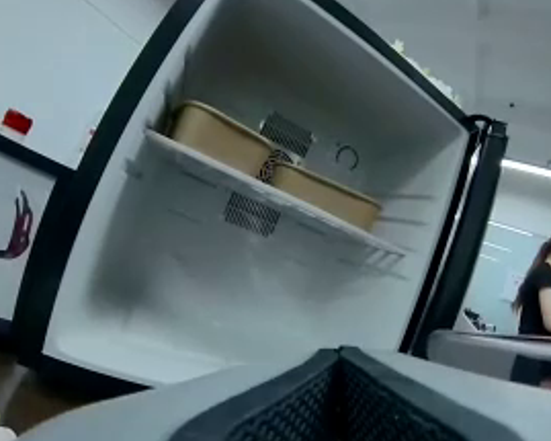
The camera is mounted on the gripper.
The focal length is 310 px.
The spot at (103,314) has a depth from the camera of thirty-five centimetres.
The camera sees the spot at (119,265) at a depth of forty-three centimetres.
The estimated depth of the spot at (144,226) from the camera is forty-six centimetres.
